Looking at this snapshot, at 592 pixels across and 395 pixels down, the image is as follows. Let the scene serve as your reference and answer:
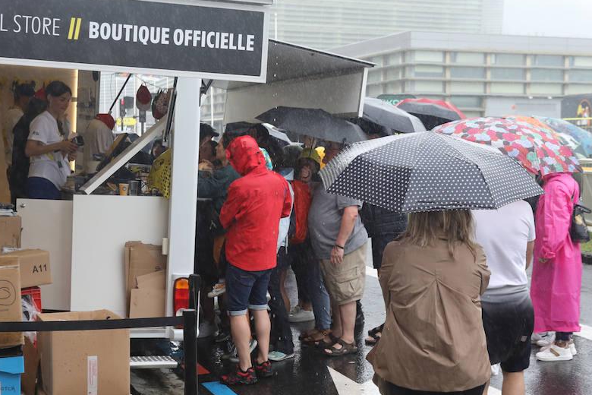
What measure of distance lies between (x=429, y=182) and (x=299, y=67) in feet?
19.2

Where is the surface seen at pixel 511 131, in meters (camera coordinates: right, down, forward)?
(1.17, -0.36, 4.78)

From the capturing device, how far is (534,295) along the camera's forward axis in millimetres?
7476

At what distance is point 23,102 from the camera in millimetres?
8989

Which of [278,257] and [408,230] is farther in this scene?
[278,257]

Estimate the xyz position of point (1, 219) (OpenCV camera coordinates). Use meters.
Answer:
(-2.03, 0.15, 6.13)

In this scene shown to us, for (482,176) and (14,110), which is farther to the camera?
(14,110)

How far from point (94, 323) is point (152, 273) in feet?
6.06

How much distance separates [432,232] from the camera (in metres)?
3.52

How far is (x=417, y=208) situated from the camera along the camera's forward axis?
3.37 meters

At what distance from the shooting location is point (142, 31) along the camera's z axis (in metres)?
4.29

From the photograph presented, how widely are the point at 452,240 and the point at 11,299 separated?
2430 mm

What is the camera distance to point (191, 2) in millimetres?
4349

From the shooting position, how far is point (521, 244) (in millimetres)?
4526

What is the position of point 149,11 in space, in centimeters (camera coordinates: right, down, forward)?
(-71, -90, 431)

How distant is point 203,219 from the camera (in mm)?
7667

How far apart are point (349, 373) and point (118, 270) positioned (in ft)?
6.94

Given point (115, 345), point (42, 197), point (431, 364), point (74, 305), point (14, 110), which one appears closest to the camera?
point (431, 364)

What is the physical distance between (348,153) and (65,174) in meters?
4.28

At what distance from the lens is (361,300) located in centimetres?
995

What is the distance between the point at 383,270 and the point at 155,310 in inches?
112

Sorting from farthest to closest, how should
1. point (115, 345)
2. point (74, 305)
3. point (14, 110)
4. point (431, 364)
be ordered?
point (14, 110) > point (74, 305) > point (115, 345) > point (431, 364)

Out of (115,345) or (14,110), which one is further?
(14,110)
